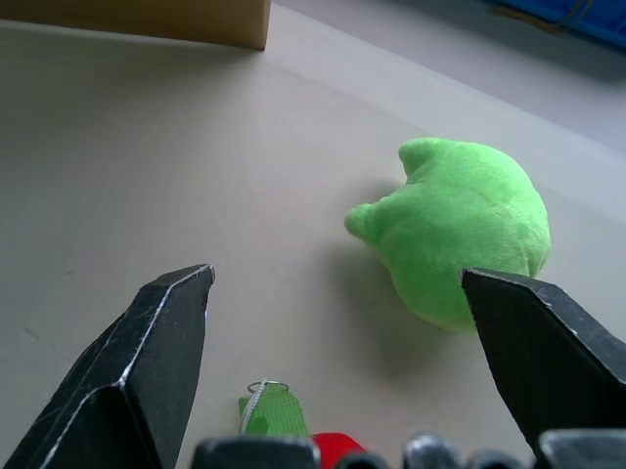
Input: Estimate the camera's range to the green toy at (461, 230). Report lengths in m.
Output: 0.167 metres.
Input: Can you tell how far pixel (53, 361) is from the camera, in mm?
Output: 166 millimetres.
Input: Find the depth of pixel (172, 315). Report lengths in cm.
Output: 7.5 centimetres.
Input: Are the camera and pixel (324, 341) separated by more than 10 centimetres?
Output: Yes.
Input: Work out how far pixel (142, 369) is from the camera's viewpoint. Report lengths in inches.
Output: 2.4 inches.
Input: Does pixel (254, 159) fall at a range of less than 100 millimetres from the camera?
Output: No.
